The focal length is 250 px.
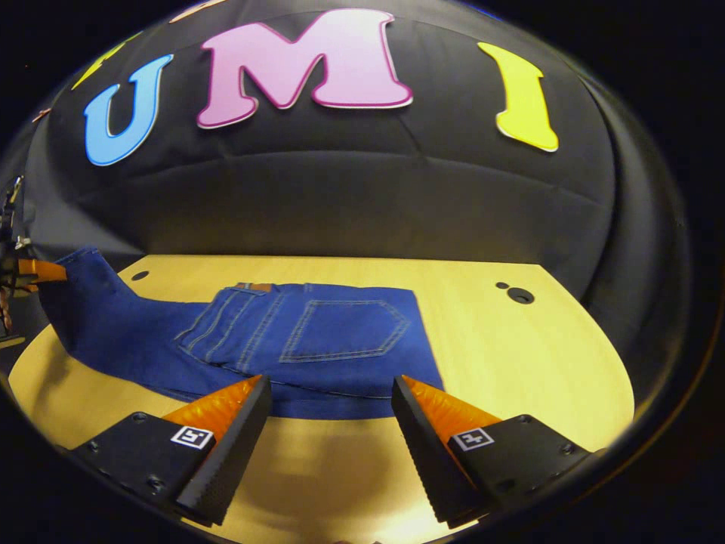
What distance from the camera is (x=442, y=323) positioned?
32.1 cm

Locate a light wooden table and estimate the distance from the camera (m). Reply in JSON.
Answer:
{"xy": [523, 355], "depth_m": 0.249}

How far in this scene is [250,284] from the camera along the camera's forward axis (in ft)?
1.203

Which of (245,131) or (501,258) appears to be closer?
(245,131)

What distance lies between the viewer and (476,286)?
39.8 cm

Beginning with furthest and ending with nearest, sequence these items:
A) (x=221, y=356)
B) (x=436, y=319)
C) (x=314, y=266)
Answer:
(x=314, y=266), (x=436, y=319), (x=221, y=356)

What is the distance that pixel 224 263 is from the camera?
47.8cm

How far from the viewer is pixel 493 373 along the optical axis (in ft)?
0.762

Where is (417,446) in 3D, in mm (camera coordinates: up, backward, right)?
(-90, -82, 29)

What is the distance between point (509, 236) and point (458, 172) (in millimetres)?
189

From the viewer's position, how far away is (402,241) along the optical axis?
1.532 ft

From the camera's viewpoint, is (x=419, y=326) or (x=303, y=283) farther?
(x=303, y=283)

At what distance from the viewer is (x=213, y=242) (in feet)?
1.587

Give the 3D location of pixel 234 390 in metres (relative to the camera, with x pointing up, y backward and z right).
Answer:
(-0.077, -0.108, -0.070)

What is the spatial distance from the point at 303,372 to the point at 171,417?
0.164 metres

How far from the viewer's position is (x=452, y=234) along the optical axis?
1.470ft

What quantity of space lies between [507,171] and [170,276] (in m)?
0.747

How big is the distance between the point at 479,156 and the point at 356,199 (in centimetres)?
24.2
